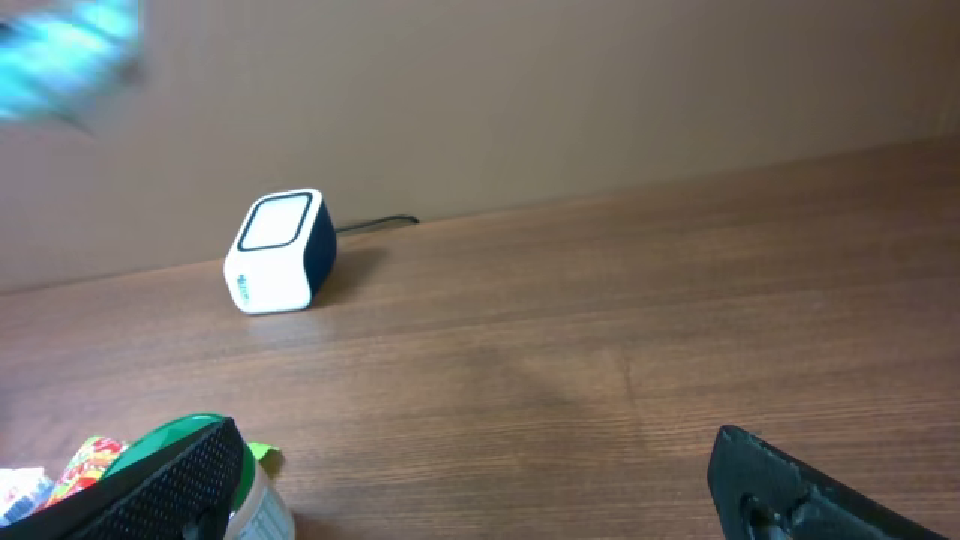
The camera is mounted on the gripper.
Question: Along the approach direction, how far is the scanner past the fingertips (cm)? Number only.
Answer: 37.6

Question: Tell me the sideways distance I'd have to cover to line up with the scanner. Give it in cm.
Answer: left 19.7

